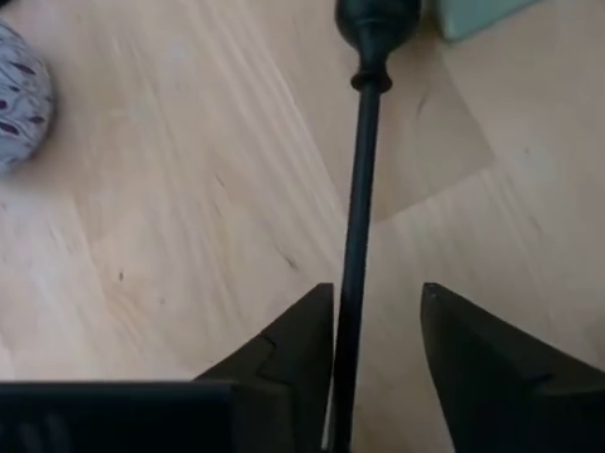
**Which lies at the greater depth: point (517, 67) or point (240, 79)?**
point (240, 79)

**Quick one: depth of point (259, 165)? Round it.**
0.14 meters

**Point (318, 62) further away than point (574, 141)?**
yes

**So how far away from us is point (469, 25) in this picture? Round it.**
0.12 meters

**Where along the depth axis is point (19, 364), counting from the camera? Round it.**
0.16 meters

